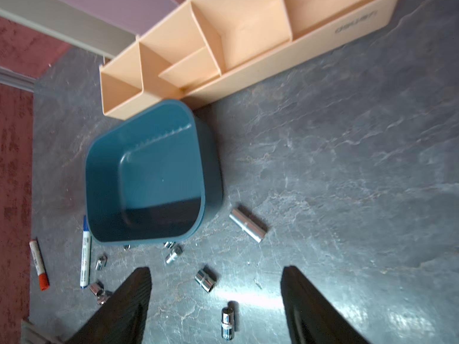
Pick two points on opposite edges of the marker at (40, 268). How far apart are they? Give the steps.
Physical size ≈ 14.2 cm
Edge pixels: (33, 239), (45, 289)
Apparent size = sqrt((45 - 33)^2 + (289 - 239)^2) = 51 px
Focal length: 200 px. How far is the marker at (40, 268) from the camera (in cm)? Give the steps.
Distance from the camera = focal length * physical size / apparent size = 200 * 14.2 / 51 = 55.7 cm
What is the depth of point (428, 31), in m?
0.18
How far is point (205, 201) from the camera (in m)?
0.22
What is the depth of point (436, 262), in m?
0.17
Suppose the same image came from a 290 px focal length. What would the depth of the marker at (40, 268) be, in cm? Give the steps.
Distance from the camera = focal length * physical size / apparent size = 290 * 14.2 / 51 = 80.7 cm
